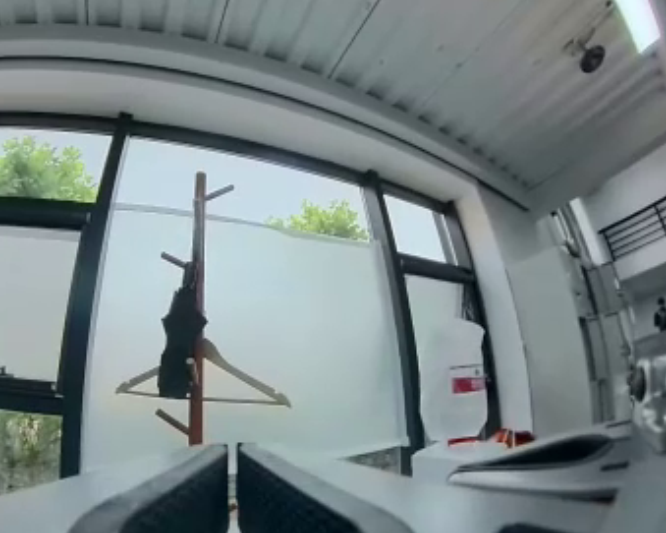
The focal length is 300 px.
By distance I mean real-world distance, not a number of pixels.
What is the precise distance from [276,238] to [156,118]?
99.1cm

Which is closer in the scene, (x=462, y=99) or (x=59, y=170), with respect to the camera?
(x=59, y=170)

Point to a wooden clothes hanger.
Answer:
(246,382)

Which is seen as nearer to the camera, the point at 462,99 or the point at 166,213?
the point at 166,213

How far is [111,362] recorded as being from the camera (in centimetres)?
91.4

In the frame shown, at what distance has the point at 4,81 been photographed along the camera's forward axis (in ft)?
2.57

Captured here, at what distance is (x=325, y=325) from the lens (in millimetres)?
1583

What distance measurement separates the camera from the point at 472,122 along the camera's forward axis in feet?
7.49

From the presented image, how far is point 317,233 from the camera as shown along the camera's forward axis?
71.22 inches

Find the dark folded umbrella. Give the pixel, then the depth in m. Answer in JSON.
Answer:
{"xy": [177, 343], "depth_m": 0.542}

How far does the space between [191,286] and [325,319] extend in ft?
3.44

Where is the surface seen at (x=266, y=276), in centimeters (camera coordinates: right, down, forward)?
(-33.5, 4.9, 149.6)

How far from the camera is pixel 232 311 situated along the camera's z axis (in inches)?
51.85

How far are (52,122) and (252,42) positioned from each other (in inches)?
48.37

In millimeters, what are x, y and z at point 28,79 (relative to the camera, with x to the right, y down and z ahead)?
(-1428, -1048, 858)

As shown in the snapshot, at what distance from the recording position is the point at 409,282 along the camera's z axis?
2.08 m

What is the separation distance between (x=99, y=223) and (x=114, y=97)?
2.513ft

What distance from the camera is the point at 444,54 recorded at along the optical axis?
171.1 cm

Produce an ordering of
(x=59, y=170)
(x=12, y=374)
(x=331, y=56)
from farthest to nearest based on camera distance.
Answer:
(x=331, y=56), (x=59, y=170), (x=12, y=374)
